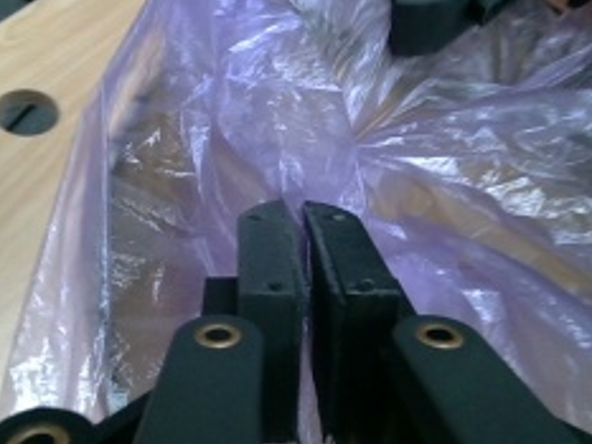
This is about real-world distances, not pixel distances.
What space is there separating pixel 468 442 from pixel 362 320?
26 millimetres

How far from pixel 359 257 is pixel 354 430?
2.6 centimetres

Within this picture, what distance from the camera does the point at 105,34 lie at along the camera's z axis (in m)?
0.484

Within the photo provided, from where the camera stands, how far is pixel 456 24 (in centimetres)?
15.3

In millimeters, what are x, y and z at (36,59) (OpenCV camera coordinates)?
(-218, -137, 444)

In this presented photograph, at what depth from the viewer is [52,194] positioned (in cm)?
38.0

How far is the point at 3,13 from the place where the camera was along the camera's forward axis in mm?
1326

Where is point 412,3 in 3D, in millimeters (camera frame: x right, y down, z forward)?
(26, -49, 125)

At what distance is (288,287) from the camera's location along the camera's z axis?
0.268 ft

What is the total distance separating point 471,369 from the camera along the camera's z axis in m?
0.066

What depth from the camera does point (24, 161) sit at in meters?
0.387

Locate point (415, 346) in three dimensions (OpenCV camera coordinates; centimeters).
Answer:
(1.5, 1.5, 7.0)

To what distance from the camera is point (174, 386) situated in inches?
2.43

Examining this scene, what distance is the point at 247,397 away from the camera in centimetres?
6.1
